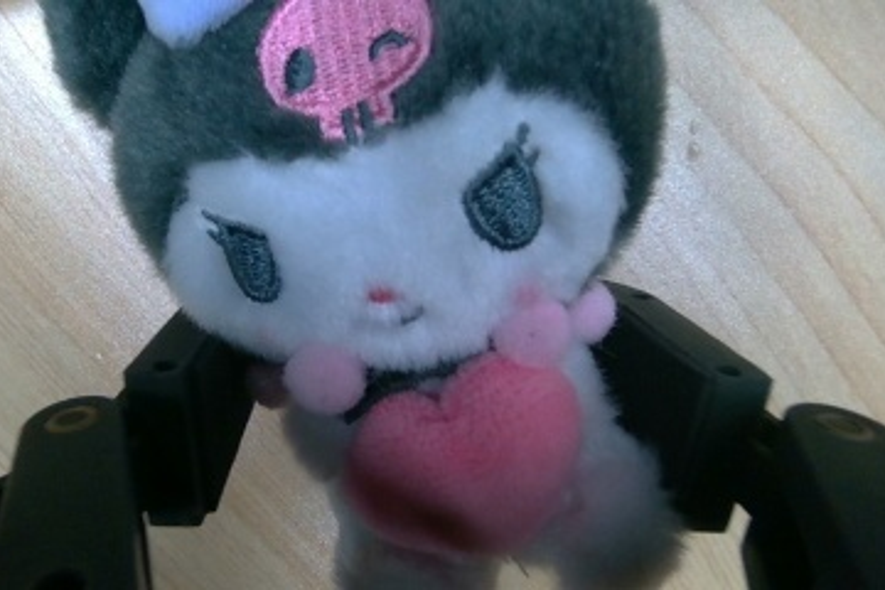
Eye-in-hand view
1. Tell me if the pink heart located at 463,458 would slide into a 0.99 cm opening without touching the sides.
No.
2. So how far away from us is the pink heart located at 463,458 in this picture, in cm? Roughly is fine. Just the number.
6
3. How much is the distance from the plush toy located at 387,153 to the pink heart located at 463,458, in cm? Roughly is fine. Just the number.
3
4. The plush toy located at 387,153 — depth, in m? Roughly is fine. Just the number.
0.05
